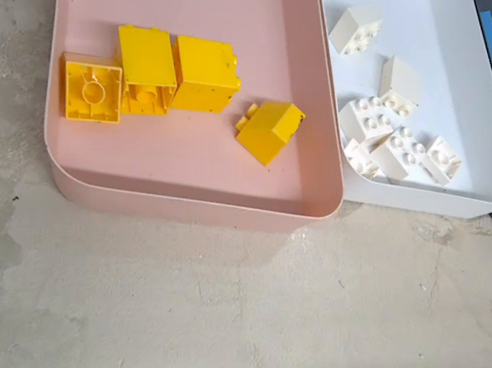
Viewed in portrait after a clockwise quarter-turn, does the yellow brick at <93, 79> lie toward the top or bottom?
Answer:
top
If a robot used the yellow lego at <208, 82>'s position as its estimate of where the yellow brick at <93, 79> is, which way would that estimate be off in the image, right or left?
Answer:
right
